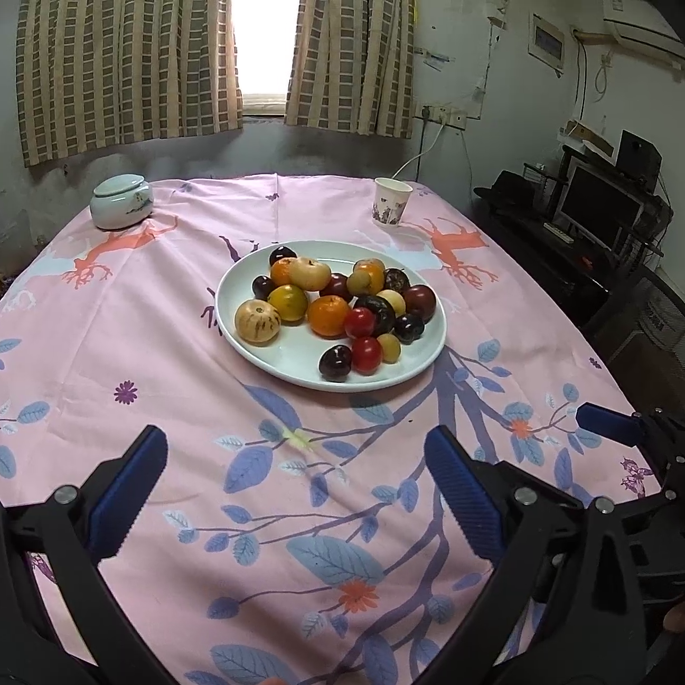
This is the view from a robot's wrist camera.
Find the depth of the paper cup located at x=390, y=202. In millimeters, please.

530 mm

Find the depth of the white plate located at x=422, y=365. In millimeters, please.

278 mm

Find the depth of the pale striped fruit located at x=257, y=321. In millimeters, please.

305 mm

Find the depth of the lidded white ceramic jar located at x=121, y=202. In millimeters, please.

511 mm

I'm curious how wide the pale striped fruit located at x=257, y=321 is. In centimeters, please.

4.6 cm

